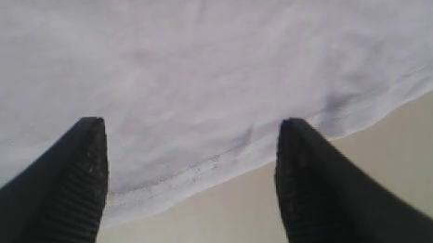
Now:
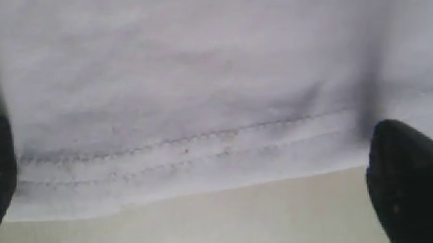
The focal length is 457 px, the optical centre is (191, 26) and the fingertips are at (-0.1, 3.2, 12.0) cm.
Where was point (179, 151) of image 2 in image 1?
[196, 170]
